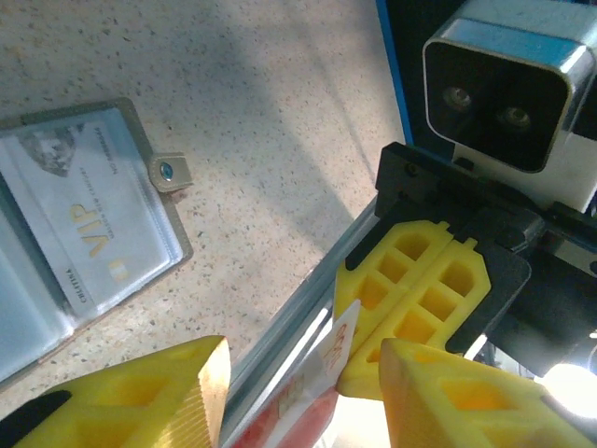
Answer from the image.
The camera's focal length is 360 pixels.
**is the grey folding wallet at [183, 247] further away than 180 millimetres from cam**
yes

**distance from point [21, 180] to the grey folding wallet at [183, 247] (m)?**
0.094

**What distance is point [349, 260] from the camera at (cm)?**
13.6

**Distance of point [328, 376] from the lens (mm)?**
107

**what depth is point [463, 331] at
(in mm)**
111

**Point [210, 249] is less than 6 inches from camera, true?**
no

